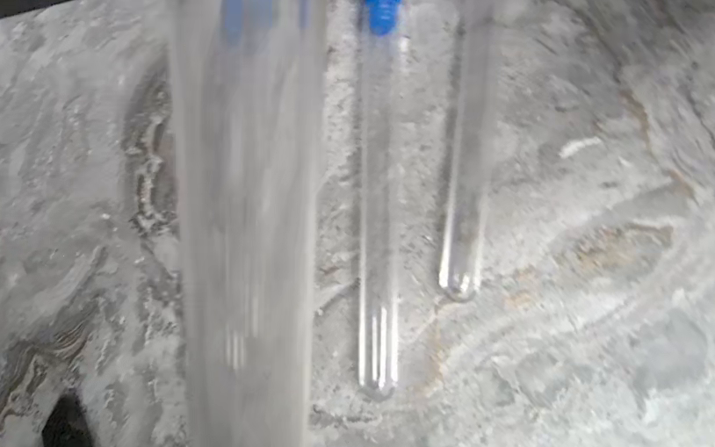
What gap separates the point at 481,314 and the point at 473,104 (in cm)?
7.7

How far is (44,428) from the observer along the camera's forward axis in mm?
234

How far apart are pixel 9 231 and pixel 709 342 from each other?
11.25 inches

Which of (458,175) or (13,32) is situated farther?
(13,32)

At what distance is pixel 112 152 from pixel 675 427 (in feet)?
0.79

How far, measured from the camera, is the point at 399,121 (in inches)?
9.83

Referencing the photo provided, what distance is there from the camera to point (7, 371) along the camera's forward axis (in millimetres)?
244

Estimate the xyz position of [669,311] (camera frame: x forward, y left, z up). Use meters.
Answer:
(0.233, -0.107, -0.028)

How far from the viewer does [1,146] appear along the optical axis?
263 millimetres

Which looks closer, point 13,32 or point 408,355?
point 408,355

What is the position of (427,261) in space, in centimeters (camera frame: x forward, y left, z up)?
(24.1, -2.5, -1.3)

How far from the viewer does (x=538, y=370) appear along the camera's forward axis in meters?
0.23

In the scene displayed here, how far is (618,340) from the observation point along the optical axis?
23.2 cm

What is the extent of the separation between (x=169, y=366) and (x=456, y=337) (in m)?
0.12

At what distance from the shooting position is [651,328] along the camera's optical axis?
0.762 feet

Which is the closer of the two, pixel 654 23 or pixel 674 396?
pixel 674 396

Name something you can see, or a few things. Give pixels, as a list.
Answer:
- clear test tube (245, 201)

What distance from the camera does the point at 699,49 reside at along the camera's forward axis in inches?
9.73
